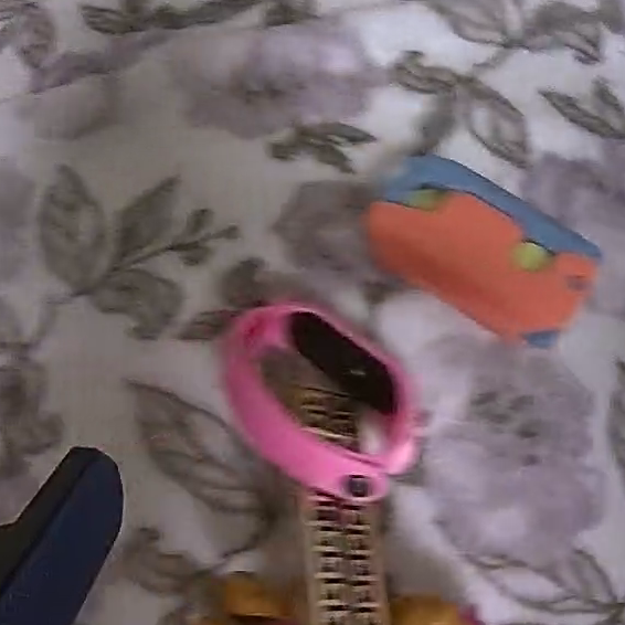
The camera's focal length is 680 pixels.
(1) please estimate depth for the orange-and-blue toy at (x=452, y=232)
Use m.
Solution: Approximately 0.205 m.
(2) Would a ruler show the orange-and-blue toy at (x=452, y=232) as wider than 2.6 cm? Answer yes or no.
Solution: Yes.
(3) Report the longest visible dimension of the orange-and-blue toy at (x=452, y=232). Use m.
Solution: Approximately 0.071 m.
